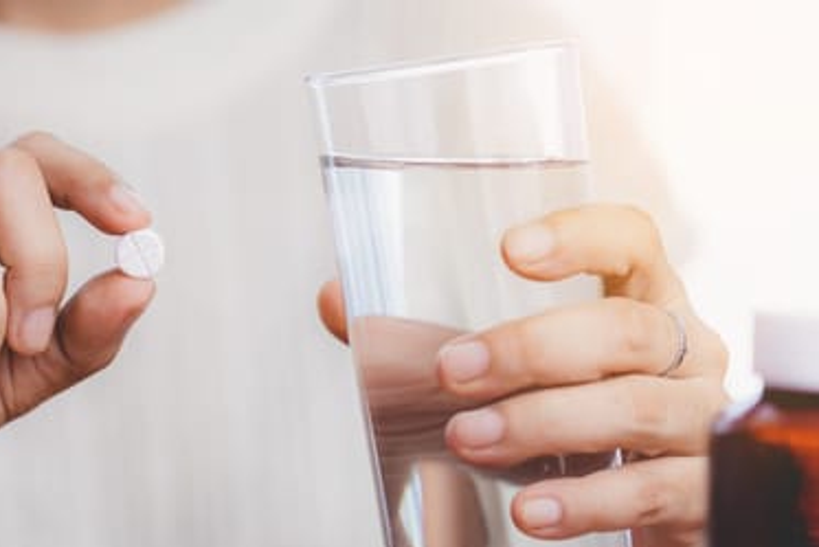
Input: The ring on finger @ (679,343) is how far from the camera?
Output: 26.4 in
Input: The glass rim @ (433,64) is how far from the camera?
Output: 23.6 in
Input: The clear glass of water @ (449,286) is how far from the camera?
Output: 23.8 in
